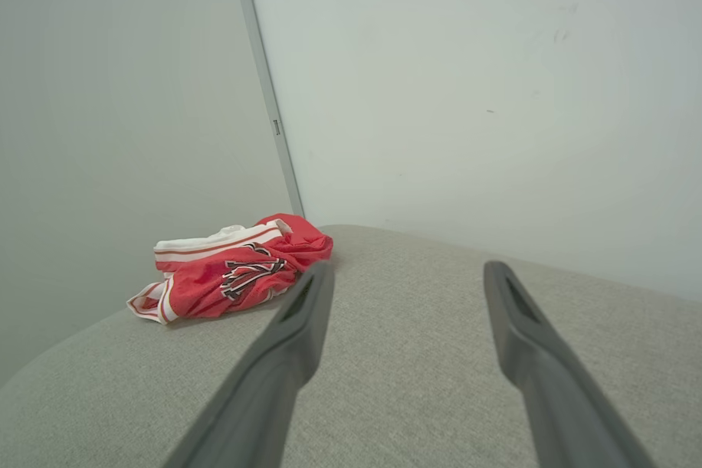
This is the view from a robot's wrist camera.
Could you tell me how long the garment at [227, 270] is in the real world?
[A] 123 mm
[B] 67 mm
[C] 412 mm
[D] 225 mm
[D]
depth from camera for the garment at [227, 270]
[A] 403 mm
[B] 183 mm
[A]
